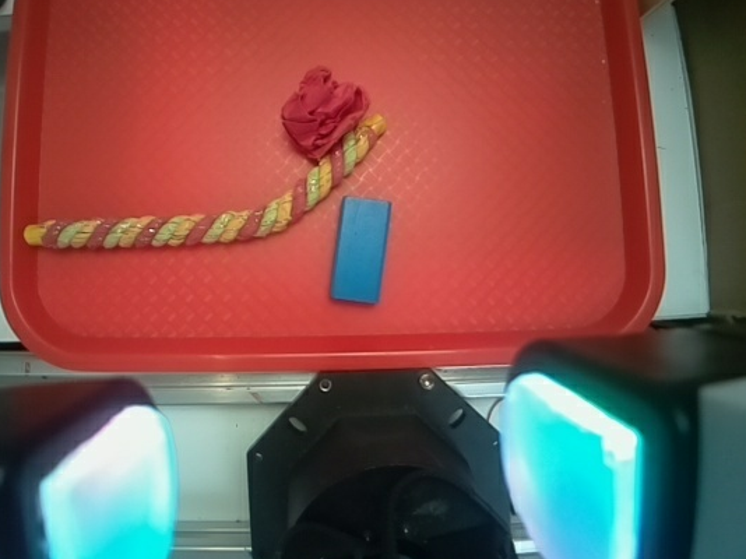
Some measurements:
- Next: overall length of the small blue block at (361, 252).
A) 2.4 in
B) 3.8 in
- A
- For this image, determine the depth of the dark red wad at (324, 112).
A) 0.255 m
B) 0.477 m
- A
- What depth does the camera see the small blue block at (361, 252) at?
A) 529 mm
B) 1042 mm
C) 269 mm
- C
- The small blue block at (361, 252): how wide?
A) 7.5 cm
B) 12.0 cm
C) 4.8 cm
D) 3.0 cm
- D
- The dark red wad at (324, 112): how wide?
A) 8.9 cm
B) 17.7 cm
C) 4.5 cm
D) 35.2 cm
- C
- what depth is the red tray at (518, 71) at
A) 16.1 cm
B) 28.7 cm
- B
